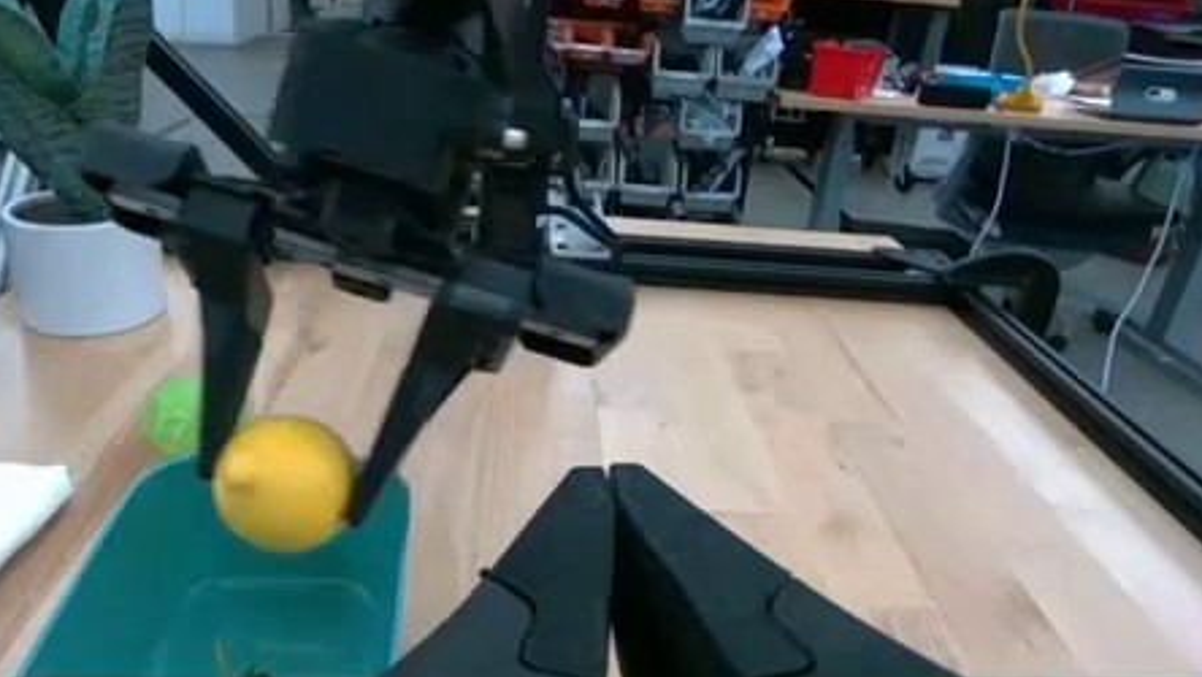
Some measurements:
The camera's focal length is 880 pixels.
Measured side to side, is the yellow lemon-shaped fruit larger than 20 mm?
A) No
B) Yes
B
